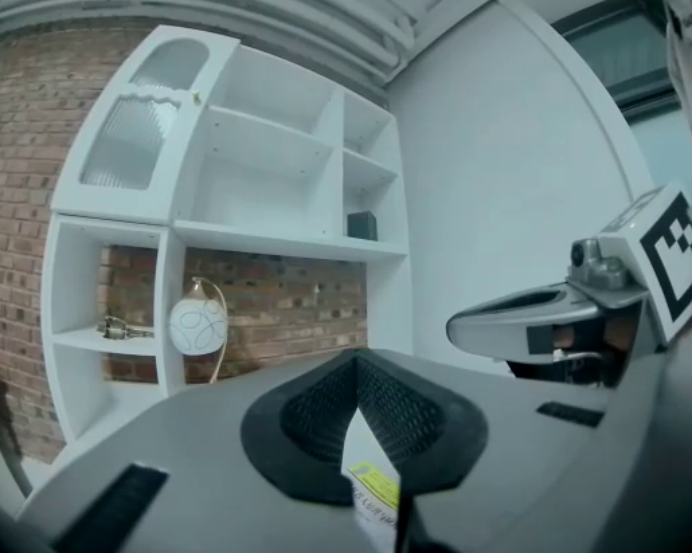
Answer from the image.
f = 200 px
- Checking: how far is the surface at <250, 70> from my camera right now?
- ~0.455 m.
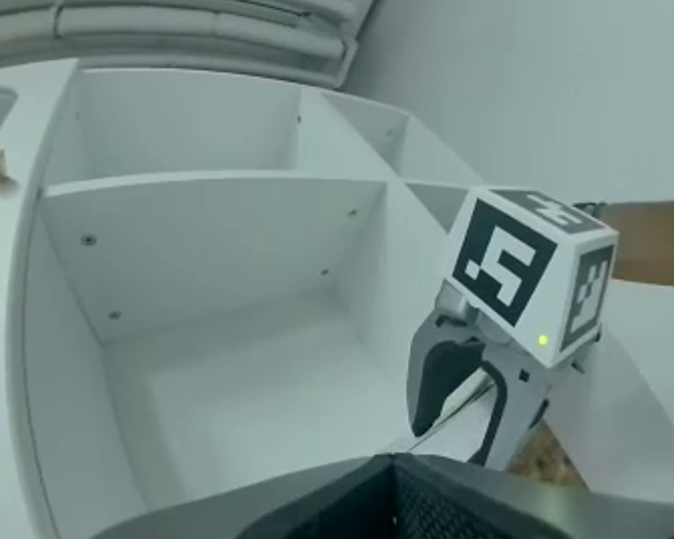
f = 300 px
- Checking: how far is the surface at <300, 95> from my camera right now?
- ~0.566 m.
